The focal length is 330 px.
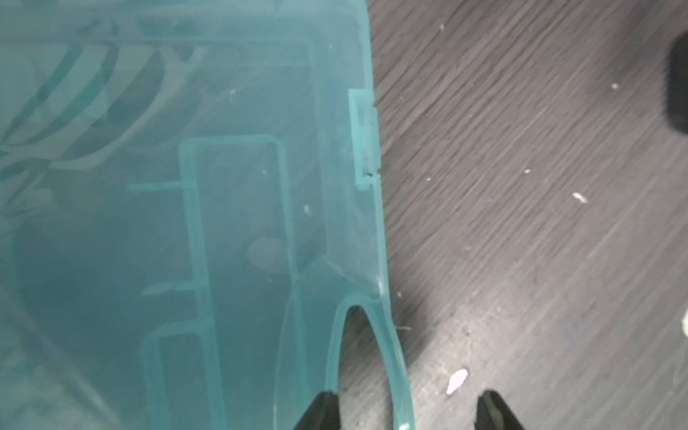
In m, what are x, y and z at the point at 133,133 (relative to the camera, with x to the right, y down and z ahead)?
(-0.063, -0.023, 0.115)

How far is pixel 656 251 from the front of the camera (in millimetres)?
118

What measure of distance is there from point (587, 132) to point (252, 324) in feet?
0.456

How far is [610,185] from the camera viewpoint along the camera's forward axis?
0.117 meters

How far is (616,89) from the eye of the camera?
0.381ft

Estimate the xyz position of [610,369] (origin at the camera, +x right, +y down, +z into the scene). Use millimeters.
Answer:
(109, 59, 119)

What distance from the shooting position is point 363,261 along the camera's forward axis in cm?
11.6

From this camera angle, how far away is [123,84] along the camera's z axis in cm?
11.4

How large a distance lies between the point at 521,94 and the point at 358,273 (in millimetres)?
85

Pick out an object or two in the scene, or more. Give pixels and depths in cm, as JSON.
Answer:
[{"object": "side latch", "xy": [364, 137], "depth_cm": 11.5}]

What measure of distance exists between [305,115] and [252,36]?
2.7 centimetres

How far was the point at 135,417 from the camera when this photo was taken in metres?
0.118

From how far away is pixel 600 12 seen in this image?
11.5cm

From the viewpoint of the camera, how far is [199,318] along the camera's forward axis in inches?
4.59

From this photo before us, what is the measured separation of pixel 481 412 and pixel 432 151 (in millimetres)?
78

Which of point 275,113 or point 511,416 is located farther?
point 275,113

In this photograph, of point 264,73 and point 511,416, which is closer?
point 511,416
